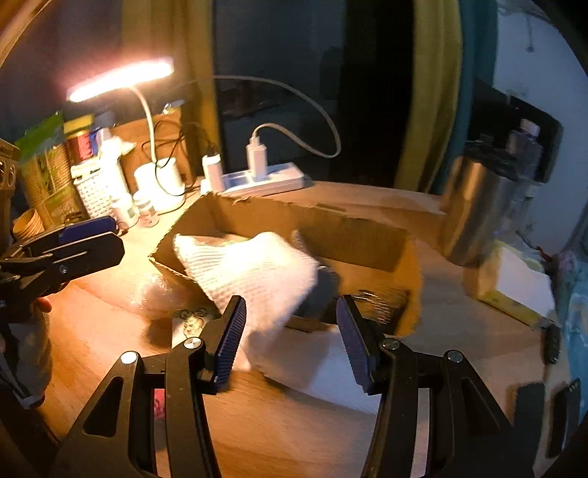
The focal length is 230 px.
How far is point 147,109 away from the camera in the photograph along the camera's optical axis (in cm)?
28.9

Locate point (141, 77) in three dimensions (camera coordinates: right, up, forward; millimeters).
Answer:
(-192, 209, 185)

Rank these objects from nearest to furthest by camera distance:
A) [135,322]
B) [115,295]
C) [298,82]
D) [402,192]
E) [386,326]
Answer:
[386,326]
[135,322]
[115,295]
[402,192]
[298,82]

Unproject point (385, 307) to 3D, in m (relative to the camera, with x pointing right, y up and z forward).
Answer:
(0.081, -0.058, 0.176)

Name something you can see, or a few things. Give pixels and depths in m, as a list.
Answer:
- white tissue [320,364]: 0.159 m
- white waffle cloth [257,272]: 0.185 m
- steel tumbler [478,210]: 0.206 m
- brown cardboard box [353,235]: 0.250 m

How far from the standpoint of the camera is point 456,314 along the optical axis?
0.686 feet

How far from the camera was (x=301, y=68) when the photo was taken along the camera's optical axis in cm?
56.4

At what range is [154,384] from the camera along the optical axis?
5.9 cm

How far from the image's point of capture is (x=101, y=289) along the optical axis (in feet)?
0.790

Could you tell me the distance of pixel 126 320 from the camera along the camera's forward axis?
0.212m

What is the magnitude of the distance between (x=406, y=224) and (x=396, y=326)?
0.702ft

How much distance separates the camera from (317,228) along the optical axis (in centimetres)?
26.2

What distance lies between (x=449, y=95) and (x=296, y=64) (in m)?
0.560

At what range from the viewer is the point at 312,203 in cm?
38.6

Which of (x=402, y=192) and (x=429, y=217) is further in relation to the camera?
(x=402, y=192)

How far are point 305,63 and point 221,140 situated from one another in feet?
1.248

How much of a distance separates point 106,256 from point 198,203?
0.188 m

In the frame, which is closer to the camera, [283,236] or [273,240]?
[273,240]
